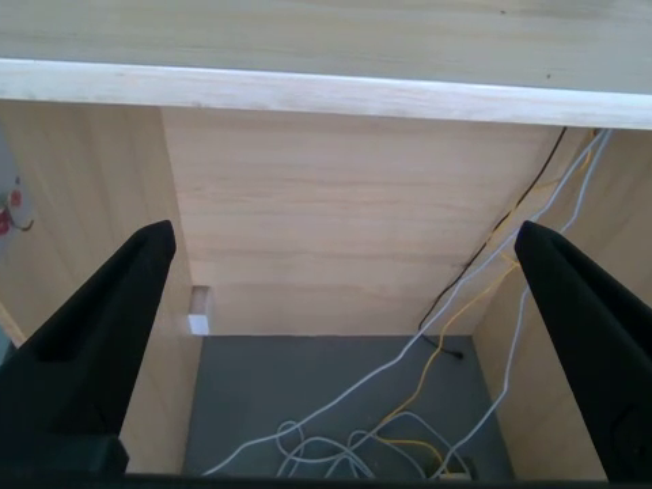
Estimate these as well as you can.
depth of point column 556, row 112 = 8.9 inches.
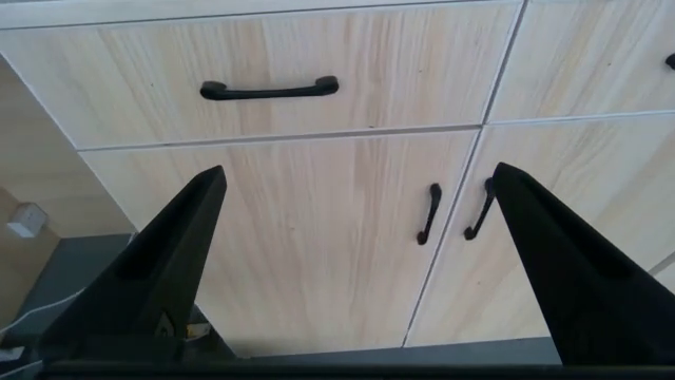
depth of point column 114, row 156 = 15.7 inches.
